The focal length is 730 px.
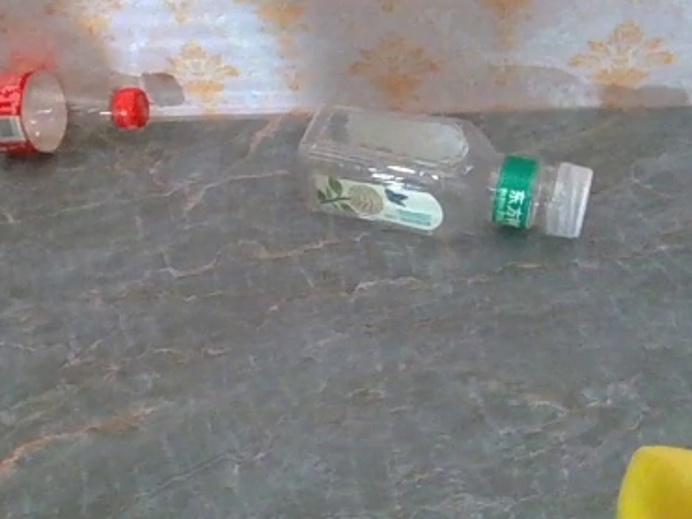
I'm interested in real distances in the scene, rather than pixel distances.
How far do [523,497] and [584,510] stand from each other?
1.02 inches

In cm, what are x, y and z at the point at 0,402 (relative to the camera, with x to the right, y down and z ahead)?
(-19.9, 8.3, 40.6)

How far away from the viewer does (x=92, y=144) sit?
0.542 m

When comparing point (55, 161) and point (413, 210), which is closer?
point (413, 210)

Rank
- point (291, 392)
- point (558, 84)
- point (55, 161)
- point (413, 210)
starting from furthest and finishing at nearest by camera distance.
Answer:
1. point (55, 161)
2. point (558, 84)
3. point (413, 210)
4. point (291, 392)

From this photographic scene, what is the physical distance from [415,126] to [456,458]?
0.186 meters

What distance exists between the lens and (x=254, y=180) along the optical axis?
19.63 inches

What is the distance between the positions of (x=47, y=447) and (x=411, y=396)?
7.77 inches

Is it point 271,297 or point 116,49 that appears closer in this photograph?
point 271,297

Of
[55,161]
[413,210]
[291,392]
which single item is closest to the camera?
[291,392]

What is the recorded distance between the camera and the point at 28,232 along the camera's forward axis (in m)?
0.490

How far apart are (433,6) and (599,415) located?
0.260m

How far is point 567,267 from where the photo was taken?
16.87 inches

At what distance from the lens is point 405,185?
414 millimetres

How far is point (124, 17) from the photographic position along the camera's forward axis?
490mm

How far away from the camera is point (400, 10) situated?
0.467m

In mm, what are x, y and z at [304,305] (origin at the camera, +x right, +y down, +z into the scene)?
(-25, 26, 429)

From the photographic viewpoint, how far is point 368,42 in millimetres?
488

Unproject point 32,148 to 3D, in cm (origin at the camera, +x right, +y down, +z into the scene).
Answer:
(-23.4, -8.2, 51.7)

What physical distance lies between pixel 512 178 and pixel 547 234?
0.168 ft

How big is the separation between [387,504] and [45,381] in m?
0.206

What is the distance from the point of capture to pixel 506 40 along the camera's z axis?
478 millimetres

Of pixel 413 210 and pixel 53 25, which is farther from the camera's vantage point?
pixel 53 25
